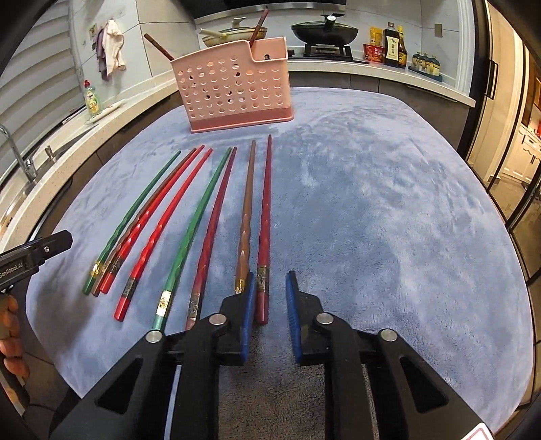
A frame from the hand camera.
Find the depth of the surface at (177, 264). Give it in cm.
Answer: 14.9 centimetres
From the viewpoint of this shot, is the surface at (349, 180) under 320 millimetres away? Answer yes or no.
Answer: yes
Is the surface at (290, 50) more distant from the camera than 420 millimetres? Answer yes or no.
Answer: yes
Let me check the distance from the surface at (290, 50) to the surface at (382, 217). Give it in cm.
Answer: 87.3 centimetres
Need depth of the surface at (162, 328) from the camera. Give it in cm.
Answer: 11.7 centimetres
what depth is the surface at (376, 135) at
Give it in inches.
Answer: 10.0 inches
